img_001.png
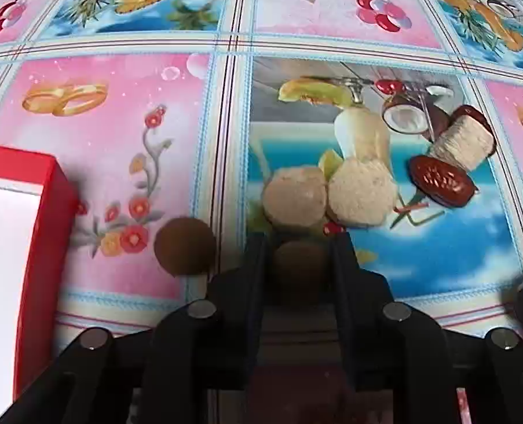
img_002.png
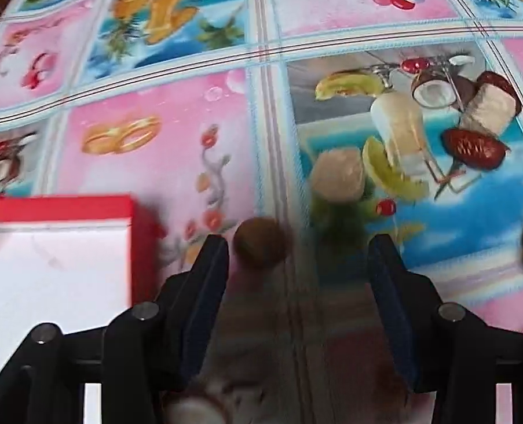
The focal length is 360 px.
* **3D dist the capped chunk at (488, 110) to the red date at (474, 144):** 0.7 in
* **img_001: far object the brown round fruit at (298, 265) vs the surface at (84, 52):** the surface at (84, 52)
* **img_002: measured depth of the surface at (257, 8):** 8.5 in
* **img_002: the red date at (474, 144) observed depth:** 5.5 in
